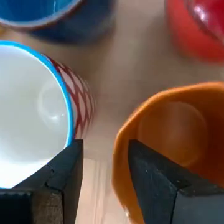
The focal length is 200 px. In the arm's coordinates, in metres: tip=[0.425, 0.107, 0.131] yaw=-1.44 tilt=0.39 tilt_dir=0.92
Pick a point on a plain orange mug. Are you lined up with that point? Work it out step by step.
Plain orange mug: at (200, 143)
Where the gripper would land: (126, 126)
Gap right in the picture ≈ 0.065 m
Gap up in the picture ≈ -0.012 m
Picture right, in the arm's axes = (cos(yaw), sin(yaw)) = (cos(-1.44), sin(-1.44)) = (0.130, -0.991)
Picture up, in the arm's axes = (-sin(yaw), cos(yaw)) = (0.991, 0.130)
Move = gap right × picture right + gap up × picture up = 0.065 × (0.130, -0.991) + (-0.012) × (0.991, 0.130) = (-0.003, -0.066) m
Goal = tip + move = (0.425, 0.107) + (-0.003, -0.066) = (0.422, 0.041) m
Length of the move = √((-0.003)² + (-0.066)²) = 0.066 m
Lined up (within 0.02 m)? 0.066 ≥ 0.02, so no
